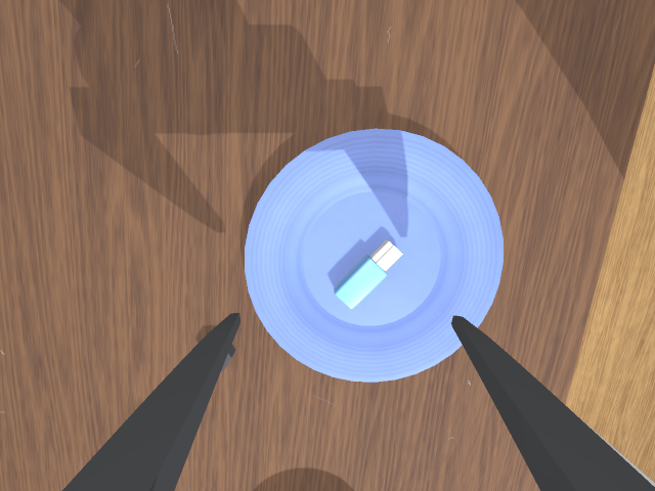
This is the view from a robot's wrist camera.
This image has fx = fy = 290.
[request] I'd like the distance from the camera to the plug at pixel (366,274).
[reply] 0.173 metres
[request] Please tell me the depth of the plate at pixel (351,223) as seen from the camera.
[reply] 0.180 metres
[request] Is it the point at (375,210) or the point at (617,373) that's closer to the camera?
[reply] The point at (375,210)
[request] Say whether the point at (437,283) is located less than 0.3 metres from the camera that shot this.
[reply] Yes
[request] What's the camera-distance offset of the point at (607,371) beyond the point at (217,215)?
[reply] 1.071 metres
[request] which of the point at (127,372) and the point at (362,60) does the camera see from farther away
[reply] The point at (127,372)
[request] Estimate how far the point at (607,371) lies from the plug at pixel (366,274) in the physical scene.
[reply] 1.685 metres
